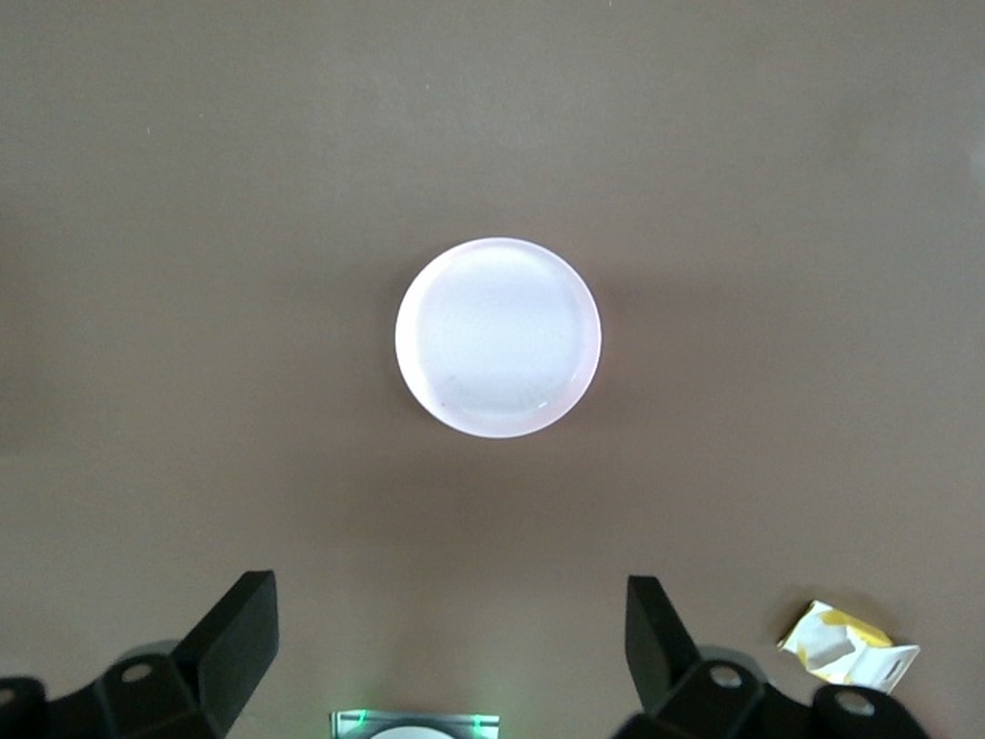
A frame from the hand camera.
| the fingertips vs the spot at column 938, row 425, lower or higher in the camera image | lower |
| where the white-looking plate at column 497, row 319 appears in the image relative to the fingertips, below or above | above |
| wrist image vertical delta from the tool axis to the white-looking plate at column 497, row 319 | 6.3 centimetres up |
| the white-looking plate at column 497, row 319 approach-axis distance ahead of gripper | 39.3 centimetres |
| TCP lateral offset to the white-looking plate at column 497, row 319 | 1.6 centimetres to the right |
